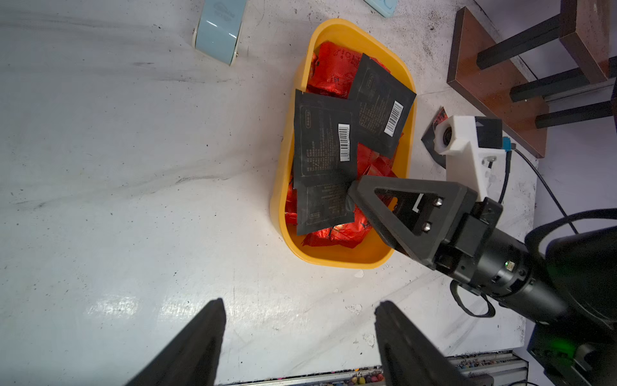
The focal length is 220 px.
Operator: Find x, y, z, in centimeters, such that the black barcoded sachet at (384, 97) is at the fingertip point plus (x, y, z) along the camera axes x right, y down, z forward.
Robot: [9.2, -14.9, 15.1]
